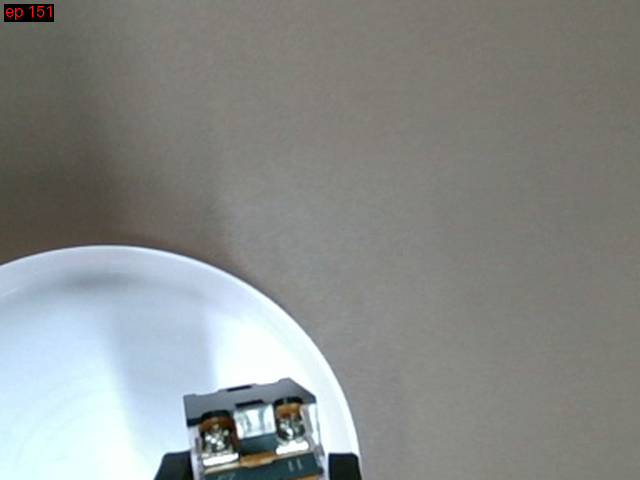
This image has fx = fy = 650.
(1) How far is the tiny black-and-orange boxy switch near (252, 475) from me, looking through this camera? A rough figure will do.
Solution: Roughly 14 cm from the viewpoint.
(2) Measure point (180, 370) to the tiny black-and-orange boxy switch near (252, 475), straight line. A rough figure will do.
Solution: Approximately 10 cm.
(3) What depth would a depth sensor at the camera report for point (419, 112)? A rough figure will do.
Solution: Around 26 cm.
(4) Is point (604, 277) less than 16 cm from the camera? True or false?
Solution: false
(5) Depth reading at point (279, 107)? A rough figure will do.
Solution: Approximately 24 cm.
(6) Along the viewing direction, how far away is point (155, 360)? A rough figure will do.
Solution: Roughly 23 cm.
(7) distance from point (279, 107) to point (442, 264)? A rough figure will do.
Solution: That's roughly 9 cm.
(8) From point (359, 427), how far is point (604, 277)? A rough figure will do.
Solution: Approximately 12 cm.
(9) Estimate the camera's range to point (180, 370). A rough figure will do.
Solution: Its depth is about 23 cm.
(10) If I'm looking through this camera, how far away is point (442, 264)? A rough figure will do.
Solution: Looks like 26 cm.
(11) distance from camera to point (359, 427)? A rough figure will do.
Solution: About 26 cm from the camera.
